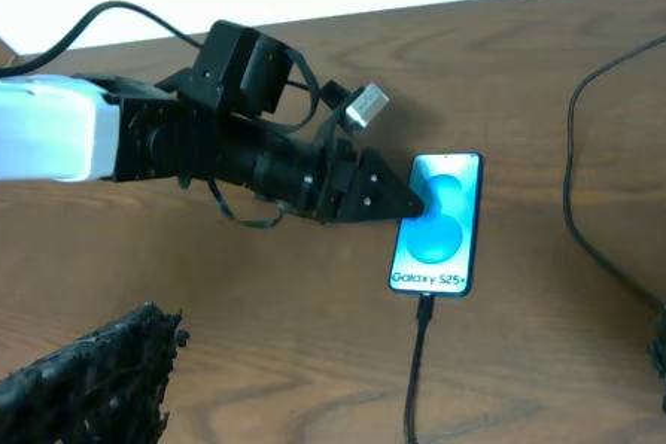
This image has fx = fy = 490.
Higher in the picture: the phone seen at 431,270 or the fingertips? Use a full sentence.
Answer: In the picture, the phone seen at 431,270 appears higher than the fingertips.
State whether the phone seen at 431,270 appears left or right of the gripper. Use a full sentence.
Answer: For alignment with the phone seen at 431,270, the direction of travel is right.
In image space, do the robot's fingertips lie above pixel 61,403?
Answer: Yes.
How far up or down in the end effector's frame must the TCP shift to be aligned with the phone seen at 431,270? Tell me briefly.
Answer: Move the gripper 19.5 cm down.
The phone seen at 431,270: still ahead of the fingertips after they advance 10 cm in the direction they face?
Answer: Yes.
